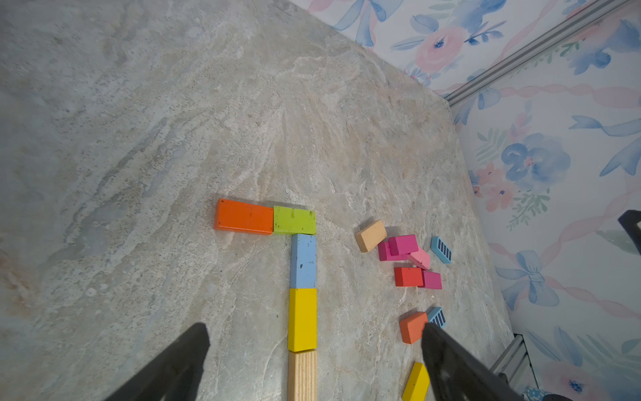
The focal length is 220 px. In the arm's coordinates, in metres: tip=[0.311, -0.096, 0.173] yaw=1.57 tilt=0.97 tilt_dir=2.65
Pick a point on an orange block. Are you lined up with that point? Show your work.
Orange block: at (241, 218)
Going straight down, the gripper lands at: (222, 308)
Offset right in the image ≈ 0.005 m
Offset up in the image ≈ 0.085 m
Image right, in the arm's axes = (cos(yaw), sin(yaw)) = (cos(1.57), sin(1.57)) = (0.001, 1.000)
Image up, in the arm's axes = (-sin(yaw), cos(yaw)) = (-1.000, 0.001)
Move = offset right × image right + offset up × image up = 0.005 × (0.001, 1.000) + 0.085 × (-1.000, 0.001) = (-0.085, 0.005) m
New position = tip + move = (0.311, -0.096) + (-0.085, 0.005) = (0.226, -0.091) m
Distance to move = √((-0.085)² + 0.005²) = 0.085 m
Lined up (within 0.02 m)? 0.085 ≥ 0.02, so no
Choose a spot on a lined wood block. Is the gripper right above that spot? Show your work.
Lined wood block: at (303, 361)
Going straight down, the gripper lands at: (222, 308)
Offset right in the image ≈ 0.089 m
Offset up in the image ≈ -0.052 m
Image right, in the arm's axes = (cos(yaw), sin(yaw)) = (cos(1.57), sin(1.57)) = (0.001, 1.000)
Image up, in the arm's axes = (-sin(yaw), cos(yaw)) = (-1.000, 0.001)
Move = offset right × image right + offset up × image up = 0.089 × (0.001, 1.000) + (-0.052) × (-1.000, 0.001) = (0.052, 0.089) m
New position = tip + move = (0.311, -0.096) + (0.052, 0.089) = (0.363, -0.007) m
Distance to move = √(0.052² + 0.089²) = 0.103 m
Lined up (within 0.02 m)? 0.103 ≥ 0.02, so no
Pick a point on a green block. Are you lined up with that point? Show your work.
Green block: at (292, 220)
Going straight down, the gripper lands at: (222, 308)
Offset right in the image ≈ 0.067 m
Offset up in the image ≈ 0.091 m
Image right, in the arm's axes = (cos(yaw), sin(yaw)) = (cos(1.57), sin(1.57)) = (0.001, 1.000)
Image up, in the arm's axes = (-sin(yaw), cos(yaw)) = (-1.000, 0.001)
Move = offset right × image right + offset up × image up = 0.067 × (0.001, 1.000) + 0.091 × (-1.000, 0.001) = (-0.091, 0.067) m
New position = tip + move = (0.311, -0.096) + (-0.091, 0.067) = (0.220, -0.029) m
Distance to move = √((-0.091)² + 0.067²) = 0.113 m
Lined up (within 0.02 m)? 0.113 ≥ 0.02, so no
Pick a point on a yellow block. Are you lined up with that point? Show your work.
Yellow block: at (301, 341)
Going straight down, the gripper lands at: (222, 308)
Offset right in the image ≈ 0.085 m
Offset up in the image ≈ -0.034 m
Image right, in the arm's axes = (cos(yaw), sin(yaw)) = (cos(1.57), sin(1.57)) = (0.001, 1.000)
Image up, in the arm's axes = (-sin(yaw), cos(yaw)) = (-1.000, 0.001)
Move = offset right × image right + offset up × image up = 0.085 × (0.001, 1.000) + (-0.034) × (-1.000, 0.001) = (0.034, 0.085) m
New position = tip + move = (0.311, -0.096) + (0.034, 0.085) = (0.345, -0.011) m
Distance to move = √(0.034² + 0.085²) = 0.092 m
Lined up (within 0.02 m)? 0.092 ≥ 0.02, so no
